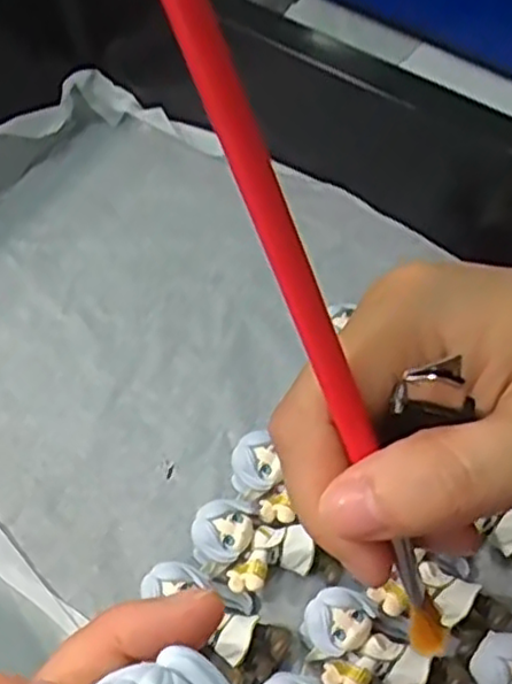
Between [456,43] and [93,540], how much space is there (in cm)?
32.8

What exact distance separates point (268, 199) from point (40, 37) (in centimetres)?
33.6

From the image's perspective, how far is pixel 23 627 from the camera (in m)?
0.29

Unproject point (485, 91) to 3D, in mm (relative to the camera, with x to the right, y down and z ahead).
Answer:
(123, -131, 458)

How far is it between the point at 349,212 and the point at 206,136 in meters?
0.09

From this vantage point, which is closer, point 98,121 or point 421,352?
point 421,352

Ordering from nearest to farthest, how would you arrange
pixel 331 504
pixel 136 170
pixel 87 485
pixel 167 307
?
pixel 331 504
pixel 87 485
pixel 167 307
pixel 136 170

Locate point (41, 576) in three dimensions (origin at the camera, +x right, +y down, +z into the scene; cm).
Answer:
(-9.4, 10.2, 30.7)

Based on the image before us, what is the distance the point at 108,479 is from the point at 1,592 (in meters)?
0.07

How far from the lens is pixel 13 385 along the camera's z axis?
14.40 inches

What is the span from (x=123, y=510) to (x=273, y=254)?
0.22 meters

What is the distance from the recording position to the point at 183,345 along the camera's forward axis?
37.3cm

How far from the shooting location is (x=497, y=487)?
0.442 ft

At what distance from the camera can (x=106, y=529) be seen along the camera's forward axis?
12.57 inches

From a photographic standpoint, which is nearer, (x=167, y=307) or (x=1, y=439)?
(x=1, y=439)

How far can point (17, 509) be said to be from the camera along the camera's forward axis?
0.33 meters

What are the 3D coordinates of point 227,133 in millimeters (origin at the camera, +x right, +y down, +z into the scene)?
(-5, -33, 132)

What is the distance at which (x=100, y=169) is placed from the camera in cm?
43.5

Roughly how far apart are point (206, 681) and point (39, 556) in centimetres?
20.9

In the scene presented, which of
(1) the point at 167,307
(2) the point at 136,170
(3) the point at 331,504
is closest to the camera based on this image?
(3) the point at 331,504

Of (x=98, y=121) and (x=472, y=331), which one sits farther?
(x=98, y=121)

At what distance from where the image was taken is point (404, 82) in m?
0.33

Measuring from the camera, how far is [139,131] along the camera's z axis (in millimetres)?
444
